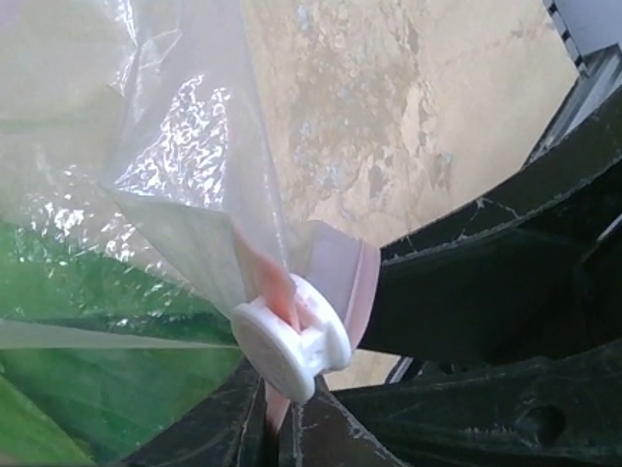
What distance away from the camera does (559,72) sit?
568 mm

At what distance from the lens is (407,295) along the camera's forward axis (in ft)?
0.549

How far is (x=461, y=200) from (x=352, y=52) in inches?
5.46

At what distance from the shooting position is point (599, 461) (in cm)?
11.3

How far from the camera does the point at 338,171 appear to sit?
15.65 inches

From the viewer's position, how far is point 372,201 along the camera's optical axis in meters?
0.414

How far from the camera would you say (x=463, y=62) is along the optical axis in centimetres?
48.4

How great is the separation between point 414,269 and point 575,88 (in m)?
0.502

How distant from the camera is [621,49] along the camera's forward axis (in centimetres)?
62.2

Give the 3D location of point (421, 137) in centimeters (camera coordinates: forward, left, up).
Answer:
(44.7, -7.9, 6.9)

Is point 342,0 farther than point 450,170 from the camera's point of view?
No

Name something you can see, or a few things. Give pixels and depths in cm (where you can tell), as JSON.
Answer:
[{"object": "white slider", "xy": [289, 339], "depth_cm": 11.4}, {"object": "pink zipper", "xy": [276, 286]}]

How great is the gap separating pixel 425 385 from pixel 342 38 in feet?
1.043

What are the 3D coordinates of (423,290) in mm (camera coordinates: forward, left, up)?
(166, -30, -15)

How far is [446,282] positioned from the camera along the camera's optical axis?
16.3 cm

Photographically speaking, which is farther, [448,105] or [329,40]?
[448,105]

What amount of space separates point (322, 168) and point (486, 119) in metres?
0.175

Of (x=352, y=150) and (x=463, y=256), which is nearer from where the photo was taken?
(x=463, y=256)
